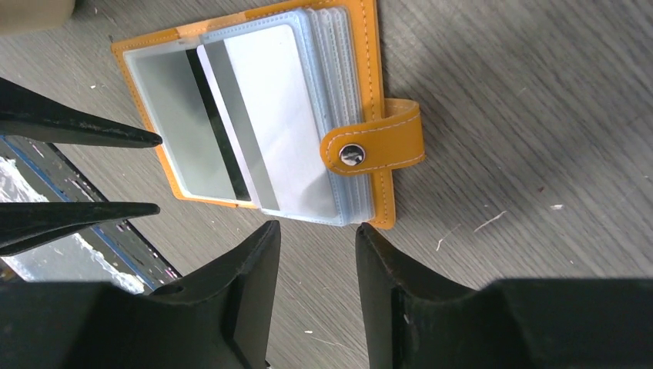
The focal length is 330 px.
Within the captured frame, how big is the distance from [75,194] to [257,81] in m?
0.30

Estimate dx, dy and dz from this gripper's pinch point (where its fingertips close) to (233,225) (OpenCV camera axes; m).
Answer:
(-0.058, 0.008, 0.081)

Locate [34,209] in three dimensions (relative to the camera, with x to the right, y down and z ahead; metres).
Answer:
(-0.115, 0.008, 0.132)

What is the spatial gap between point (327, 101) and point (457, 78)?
0.05 metres

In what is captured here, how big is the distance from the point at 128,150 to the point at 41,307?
0.24 meters

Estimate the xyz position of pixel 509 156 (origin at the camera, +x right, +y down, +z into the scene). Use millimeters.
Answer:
(69, -12, 122)

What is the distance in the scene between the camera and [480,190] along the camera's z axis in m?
0.13

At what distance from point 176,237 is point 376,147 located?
221mm

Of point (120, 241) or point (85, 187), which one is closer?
point (85, 187)

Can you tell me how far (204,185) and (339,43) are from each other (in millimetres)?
122

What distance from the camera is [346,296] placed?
21.1 cm

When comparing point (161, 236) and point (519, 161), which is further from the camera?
point (161, 236)

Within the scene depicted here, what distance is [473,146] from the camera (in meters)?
0.13

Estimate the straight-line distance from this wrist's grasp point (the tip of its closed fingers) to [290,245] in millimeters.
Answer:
67

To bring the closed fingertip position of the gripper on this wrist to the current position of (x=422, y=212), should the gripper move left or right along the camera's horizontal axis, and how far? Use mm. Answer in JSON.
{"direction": "right", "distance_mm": 49}

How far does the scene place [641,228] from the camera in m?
0.11

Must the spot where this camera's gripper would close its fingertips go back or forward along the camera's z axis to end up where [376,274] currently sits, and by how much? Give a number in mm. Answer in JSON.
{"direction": "back", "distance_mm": 59}

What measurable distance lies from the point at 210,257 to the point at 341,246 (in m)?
0.13

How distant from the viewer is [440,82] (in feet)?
0.40

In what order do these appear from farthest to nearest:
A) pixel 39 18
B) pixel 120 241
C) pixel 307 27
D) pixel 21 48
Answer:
1. pixel 120 241
2. pixel 21 48
3. pixel 39 18
4. pixel 307 27

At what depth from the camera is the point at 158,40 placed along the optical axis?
165 mm

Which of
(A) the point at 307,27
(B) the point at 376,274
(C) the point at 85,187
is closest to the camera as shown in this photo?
(B) the point at 376,274

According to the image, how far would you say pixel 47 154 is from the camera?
0.32 metres

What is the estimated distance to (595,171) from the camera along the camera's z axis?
0.11m

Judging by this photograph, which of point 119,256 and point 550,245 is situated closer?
point 550,245

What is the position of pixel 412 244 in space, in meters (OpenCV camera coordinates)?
(0.044, 0.027, 0.164)

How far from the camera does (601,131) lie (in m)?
0.10
